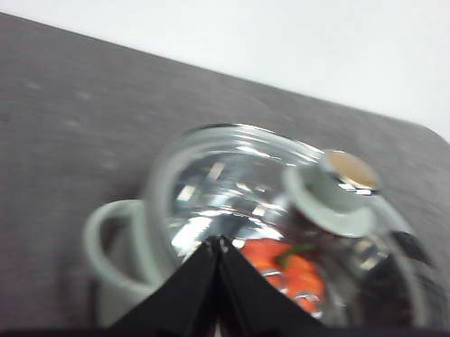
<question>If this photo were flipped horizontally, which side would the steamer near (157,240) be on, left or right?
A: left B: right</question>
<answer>B: right</answer>
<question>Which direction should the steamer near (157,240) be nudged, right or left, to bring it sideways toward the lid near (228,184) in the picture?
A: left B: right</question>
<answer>B: right</answer>
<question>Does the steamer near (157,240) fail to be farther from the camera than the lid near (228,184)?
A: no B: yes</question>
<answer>B: yes</answer>
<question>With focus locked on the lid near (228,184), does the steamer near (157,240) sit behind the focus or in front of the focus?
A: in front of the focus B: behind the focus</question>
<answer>A: in front of the focus</answer>
